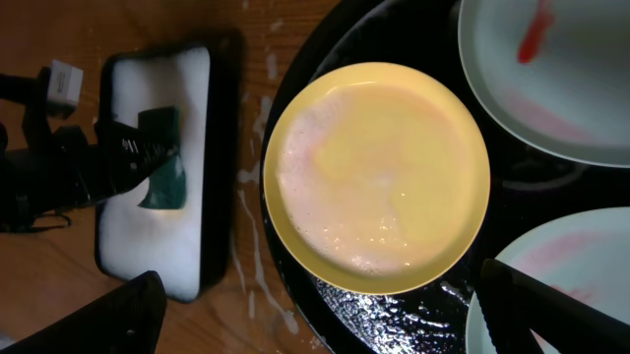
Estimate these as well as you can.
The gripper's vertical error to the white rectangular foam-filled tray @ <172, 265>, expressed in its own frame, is 160 mm down.
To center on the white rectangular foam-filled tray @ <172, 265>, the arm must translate left.
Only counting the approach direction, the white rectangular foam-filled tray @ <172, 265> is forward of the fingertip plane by 199 mm.
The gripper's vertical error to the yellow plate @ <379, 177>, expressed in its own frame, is 40 mm down.
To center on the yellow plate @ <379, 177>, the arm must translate right.
